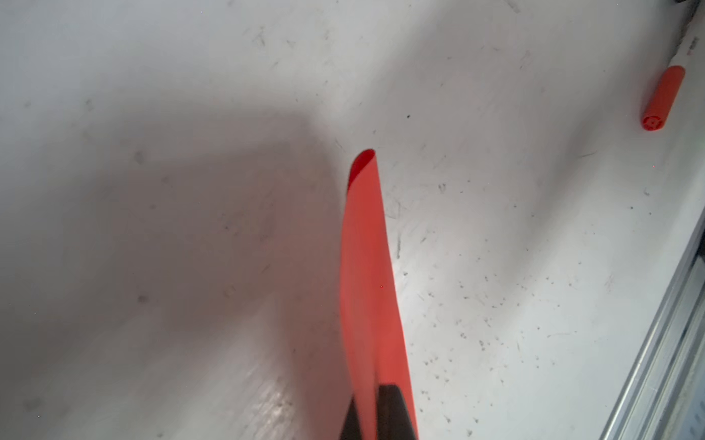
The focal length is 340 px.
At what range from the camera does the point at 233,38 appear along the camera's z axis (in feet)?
0.364

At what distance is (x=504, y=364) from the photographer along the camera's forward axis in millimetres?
174

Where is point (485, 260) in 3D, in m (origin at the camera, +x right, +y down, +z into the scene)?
(0.065, 0.018, 0.162)

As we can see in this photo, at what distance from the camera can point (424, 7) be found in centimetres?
13.5

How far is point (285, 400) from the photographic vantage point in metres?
0.132

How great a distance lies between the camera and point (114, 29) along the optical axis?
3.95 inches

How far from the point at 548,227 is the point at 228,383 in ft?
0.545

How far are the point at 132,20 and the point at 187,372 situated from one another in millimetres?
102

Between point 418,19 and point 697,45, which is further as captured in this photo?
point 697,45

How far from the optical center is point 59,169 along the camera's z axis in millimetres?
100

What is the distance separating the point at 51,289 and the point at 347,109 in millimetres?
102

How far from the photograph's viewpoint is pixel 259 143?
11.8 centimetres

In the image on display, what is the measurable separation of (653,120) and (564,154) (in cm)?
8.0

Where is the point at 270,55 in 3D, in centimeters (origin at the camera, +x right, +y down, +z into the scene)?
(-2.7, -5.2, 11.6)

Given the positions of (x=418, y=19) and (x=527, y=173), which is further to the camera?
(x=527, y=173)

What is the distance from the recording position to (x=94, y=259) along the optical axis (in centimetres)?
10.6

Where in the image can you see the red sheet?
[369, 278]

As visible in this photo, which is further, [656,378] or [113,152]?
[656,378]
